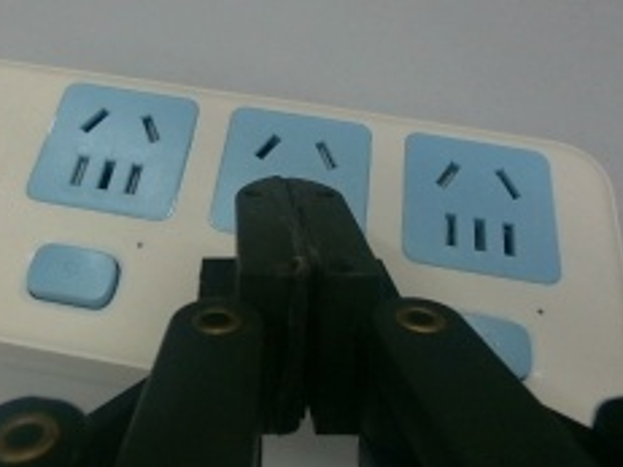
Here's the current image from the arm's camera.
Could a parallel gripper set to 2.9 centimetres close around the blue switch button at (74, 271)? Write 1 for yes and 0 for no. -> 1
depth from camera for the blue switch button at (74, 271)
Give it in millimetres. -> Somewhere near 121 millimetres.
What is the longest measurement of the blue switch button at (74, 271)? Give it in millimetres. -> About 18 millimetres, I think.
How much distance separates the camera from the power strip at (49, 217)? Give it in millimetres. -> Estimated at 128 millimetres.
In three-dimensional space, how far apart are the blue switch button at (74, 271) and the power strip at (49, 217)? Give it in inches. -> I get 0.6 inches.
